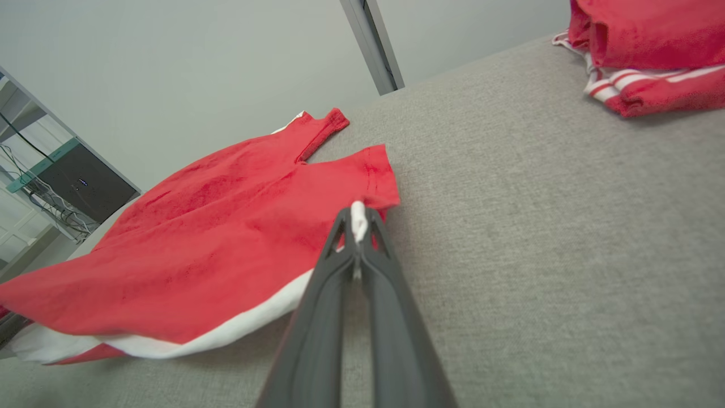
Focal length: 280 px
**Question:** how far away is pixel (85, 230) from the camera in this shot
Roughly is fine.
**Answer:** Roughly 153 centimetres from the viewpoint.

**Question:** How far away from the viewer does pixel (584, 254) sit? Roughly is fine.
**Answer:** 12 centimetres or so.

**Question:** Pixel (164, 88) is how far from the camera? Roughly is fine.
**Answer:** Estimated at 73 centimetres.

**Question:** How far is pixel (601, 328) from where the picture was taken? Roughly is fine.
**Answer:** About 10 centimetres from the camera.

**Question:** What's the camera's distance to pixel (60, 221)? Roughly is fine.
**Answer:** The depth is 149 centimetres.

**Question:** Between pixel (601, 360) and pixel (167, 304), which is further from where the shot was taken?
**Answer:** Pixel (167, 304) sits farther back.

